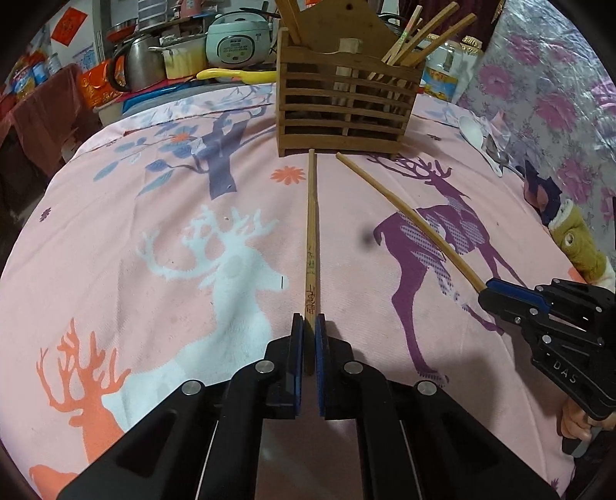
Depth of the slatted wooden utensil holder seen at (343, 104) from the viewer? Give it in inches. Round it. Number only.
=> 8
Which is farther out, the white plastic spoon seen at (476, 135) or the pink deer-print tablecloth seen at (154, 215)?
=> white plastic spoon
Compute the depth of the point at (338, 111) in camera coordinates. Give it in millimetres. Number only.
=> 201
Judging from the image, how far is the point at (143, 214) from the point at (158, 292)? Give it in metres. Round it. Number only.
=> 0.08
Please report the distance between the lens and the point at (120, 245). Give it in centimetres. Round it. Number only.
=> 14
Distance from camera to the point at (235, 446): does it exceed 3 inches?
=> nope
